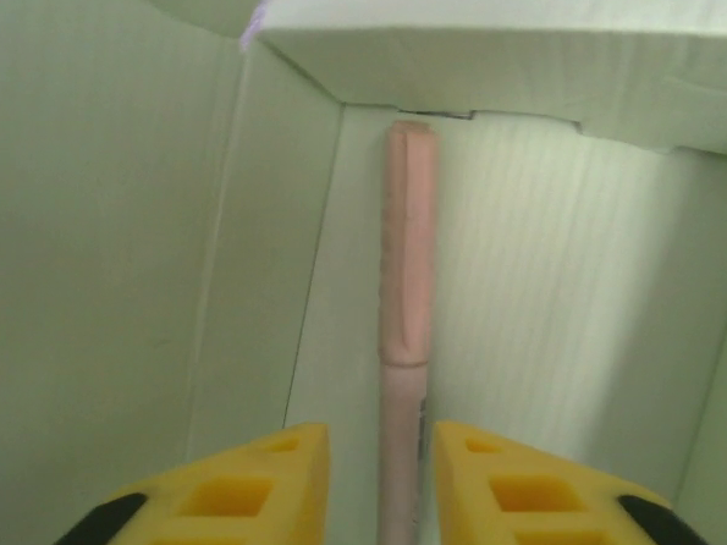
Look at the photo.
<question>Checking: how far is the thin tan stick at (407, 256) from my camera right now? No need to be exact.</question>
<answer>11 centimetres</answer>
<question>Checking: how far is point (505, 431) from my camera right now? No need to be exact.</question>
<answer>12 centimetres</answer>
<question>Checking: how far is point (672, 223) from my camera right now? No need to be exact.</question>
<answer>10 centimetres</answer>
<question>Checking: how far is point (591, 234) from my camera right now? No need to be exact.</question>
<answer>11 centimetres</answer>
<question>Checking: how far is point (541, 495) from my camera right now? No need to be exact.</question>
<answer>7 centimetres</answer>
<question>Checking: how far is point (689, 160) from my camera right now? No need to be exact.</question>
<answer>10 centimetres</answer>
